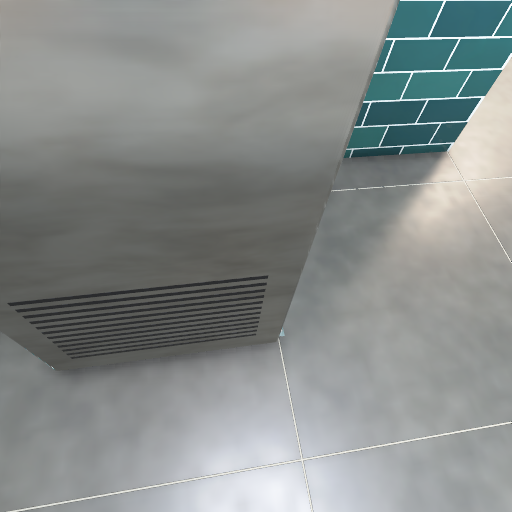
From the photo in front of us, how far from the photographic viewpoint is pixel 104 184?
0.317 m

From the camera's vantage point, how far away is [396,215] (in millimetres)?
973

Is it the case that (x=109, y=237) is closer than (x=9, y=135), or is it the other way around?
(x=9, y=135)

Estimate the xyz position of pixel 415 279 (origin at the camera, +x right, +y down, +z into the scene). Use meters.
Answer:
(0.368, 0.054, 0.877)

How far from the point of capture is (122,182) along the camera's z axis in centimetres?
31.8

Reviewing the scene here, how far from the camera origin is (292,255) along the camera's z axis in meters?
0.468

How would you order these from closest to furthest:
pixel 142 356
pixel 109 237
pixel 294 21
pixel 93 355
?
1. pixel 294 21
2. pixel 109 237
3. pixel 93 355
4. pixel 142 356

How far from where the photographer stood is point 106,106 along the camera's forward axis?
25.6cm

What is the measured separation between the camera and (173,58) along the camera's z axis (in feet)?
0.772

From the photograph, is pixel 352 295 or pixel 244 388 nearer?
pixel 244 388

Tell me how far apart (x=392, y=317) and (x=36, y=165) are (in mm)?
734

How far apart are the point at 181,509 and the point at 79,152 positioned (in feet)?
1.938

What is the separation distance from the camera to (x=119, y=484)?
0.628 metres

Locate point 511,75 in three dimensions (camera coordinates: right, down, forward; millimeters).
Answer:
(906, -640, 1349)

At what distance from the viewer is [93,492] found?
2.034ft

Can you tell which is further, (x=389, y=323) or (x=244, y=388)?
(x=389, y=323)

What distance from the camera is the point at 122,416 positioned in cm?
68.2

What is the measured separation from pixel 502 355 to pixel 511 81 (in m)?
1.048

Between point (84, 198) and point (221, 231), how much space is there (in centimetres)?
13.5

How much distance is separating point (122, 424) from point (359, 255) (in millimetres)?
611

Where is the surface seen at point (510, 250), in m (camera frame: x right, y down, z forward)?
(0.629, -0.014, 0.940)

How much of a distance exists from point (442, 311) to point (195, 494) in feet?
2.021

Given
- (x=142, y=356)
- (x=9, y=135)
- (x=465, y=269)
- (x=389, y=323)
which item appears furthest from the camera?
(x=465, y=269)
